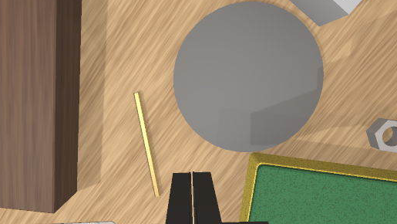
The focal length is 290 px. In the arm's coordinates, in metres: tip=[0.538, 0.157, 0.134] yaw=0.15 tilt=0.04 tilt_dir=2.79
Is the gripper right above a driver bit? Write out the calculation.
Driver bit: at (147, 143)
Going straight down, the gripper lands at: (194, 153)
Gap right in the image: about -0.031 m
Gap up in the image: about 0.009 m
Image right, in the arm's axes = (cos(yaw), sin(yaw)) = (cos(0.15), sin(0.15)) = (0.989, 0.149)
Image up, in the arm's axes = (-sin(yaw), cos(yaw)) = (-0.149, 0.989)
Move = gap right * image right + gap up * image up = -0.031 * (0.989, 0.149) + 0.009 * (-0.149, 0.989) = (-0.032, 0.004) m
New position = tip + move = (0.538, 0.157) + (-0.032, 0.004) = (0.506, 0.161) m
Distance to move = sqrt((-0.032)^2 + 0.004^2) = 0.032 m
Lined up (within 0.02 m)? 0.032 >= 0.02, so no
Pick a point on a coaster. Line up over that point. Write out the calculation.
Coaster: at (248, 76)
Going straight down, the gripper lands at: (194, 153)
Gap right in the image: about 0.036 m
Gap up in the image: about 0.050 m
Image right, in the arm's axes = (cos(yaw), sin(yaw)) = (cos(0.15), sin(0.15)) = (0.989, 0.149)
Image up, in the arm's axes = (-sin(yaw), cos(yaw)) = (-0.149, 0.989)
Move = gap right * image right + gap up * image up = 0.036 * (0.989, 0.149) + 0.050 * (-0.149, 0.989) = (0.028, 0.055) m
New position = tip + move = (0.538, 0.157) + (0.028, 0.055) = (0.566, 0.212) m
Distance to move = sqrt(0.028^2 + 0.055^2) = 0.062 m
Lined up to begin with (within 0.02 m)? 0.062 >= 0.02, so no
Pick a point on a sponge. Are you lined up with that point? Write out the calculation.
Sponge: at (327, 217)
Going straight down, the gripper lands at: (194, 153)
Gap right in the image: about 0.075 m
Gap up in the image: about -0.032 m
Image right, in the arm's axes = (cos(yaw), sin(yaw)) = (cos(0.15), sin(0.15)) = (0.989, 0.149)
Image up, in the arm's axes = (-sin(yaw), cos(yaw)) = (-0.149, 0.989)
Move = gap right * image right + gap up * image up = 0.075 * (0.989, 0.149) + (-0.032) * (-0.149, 0.989) = (0.079, -0.020) m
New position = tip + move = (0.538, 0.157) + (0.079, -0.020) = (0.617, 0.137) m
Distance to move = sqrt(0.079^2 + (-0.020)^2) = 0.081 m
Lined up (within 0.02 m)? 0.081 >= 0.02, so no
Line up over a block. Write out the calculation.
Block: at (25, 83)
Going straight down, the gripper lands at: (194, 153)
Gap right in the image: about -0.092 m
Gap up in the image: about 0.052 m
Image right, in the arm's axes = (cos(yaw), sin(yaw)) = (cos(0.15), sin(0.15)) = (0.989, 0.149)
Image up, in the arm's axes = (-sin(yaw), cos(yaw)) = (-0.149, 0.989)
Move = gap right * image right + gap up * image up = -0.092 * (0.989, 0.149) + 0.052 * (-0.149, 0.989) = (-0.099, 0.038) m
New position = tip + move = (0.538, 0.157) + (-0.099, 0.038) = (0.439, 0.195) m
Distance to move = sqrt((-0.099)^2 + 0.038^2) = 0.106 m
Lined up to begin with (within 0.02 m)? 0.106 >= 0.02, so no
